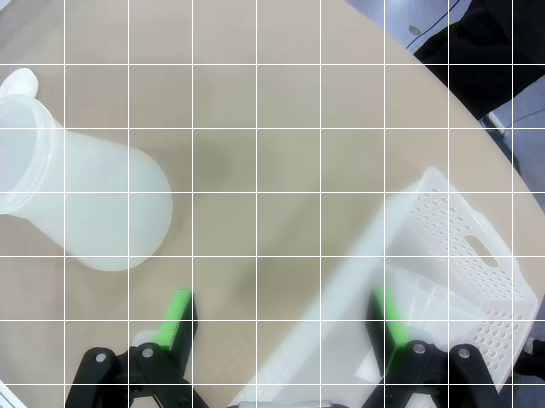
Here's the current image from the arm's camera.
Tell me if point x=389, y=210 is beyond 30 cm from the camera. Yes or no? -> No
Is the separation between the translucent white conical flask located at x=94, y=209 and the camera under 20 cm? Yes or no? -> Yes
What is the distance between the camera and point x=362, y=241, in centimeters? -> Roughly 26.2 cm
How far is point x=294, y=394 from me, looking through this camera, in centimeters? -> Roughly 24.9 cm
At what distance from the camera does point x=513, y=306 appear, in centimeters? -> Roughly 26.1 cm
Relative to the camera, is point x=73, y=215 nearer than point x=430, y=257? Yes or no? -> Yes
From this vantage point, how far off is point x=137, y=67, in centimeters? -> Roughly 26.2 cm
